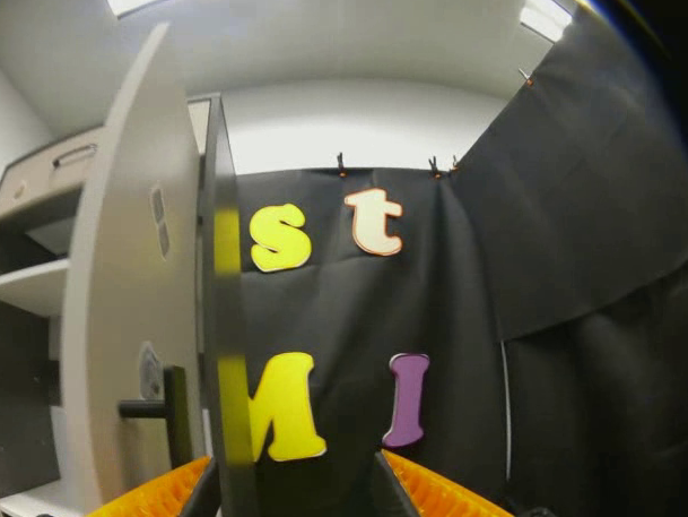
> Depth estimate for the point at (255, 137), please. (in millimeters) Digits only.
1253
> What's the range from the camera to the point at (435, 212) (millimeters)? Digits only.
1175
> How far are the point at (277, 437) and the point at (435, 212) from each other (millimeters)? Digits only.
963
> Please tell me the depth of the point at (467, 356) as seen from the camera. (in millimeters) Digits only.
968
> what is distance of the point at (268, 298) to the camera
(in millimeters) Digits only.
928
